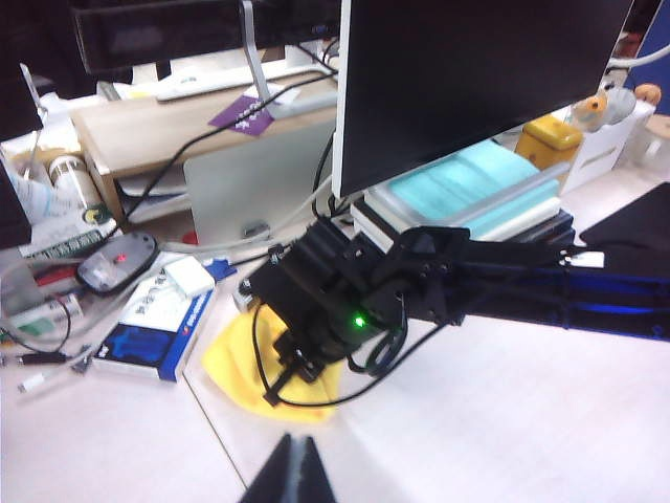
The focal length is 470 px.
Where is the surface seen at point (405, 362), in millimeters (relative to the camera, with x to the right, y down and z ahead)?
(77, 136, 590)

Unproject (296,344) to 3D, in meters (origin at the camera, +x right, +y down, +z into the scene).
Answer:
(-0.048, 0.093, 0.481)

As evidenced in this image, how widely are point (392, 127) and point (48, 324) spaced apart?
476mm

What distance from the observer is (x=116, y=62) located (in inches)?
25.70

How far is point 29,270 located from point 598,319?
1.927 ft

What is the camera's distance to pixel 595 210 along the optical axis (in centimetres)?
86.4

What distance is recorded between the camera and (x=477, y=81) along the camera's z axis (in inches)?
21.92

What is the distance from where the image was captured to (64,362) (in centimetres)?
55.9

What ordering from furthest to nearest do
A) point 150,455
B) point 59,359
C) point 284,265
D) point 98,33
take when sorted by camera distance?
point 98,33, point 59,359, point 150,455, point 284,265

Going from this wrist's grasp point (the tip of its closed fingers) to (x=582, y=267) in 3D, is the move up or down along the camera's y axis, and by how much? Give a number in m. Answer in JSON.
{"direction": "up", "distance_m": 0.028}

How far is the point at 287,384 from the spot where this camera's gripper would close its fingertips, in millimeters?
383

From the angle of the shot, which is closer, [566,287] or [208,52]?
[566,287]

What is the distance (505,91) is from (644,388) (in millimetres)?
403

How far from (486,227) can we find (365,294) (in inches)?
13.57

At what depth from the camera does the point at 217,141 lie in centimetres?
68.7

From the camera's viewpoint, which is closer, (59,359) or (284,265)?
(284,265)

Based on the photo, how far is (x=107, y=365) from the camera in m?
0.545

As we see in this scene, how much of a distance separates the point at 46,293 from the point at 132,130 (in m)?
0.263

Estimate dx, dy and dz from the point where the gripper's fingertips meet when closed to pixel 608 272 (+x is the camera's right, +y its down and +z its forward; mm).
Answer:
(176, -25, 205)

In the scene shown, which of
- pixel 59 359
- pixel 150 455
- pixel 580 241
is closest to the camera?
pixel 150 455

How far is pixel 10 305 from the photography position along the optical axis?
566mm

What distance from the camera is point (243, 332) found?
55.7 cm

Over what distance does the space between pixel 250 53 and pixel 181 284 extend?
1.272 feet

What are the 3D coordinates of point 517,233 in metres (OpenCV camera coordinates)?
(0.259, -0.029, 0.710)

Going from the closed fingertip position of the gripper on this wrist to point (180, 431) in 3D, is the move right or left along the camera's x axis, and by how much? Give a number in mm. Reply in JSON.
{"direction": "left", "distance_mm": 164}

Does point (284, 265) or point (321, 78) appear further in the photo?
point (321, 78)

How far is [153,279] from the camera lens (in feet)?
2.087
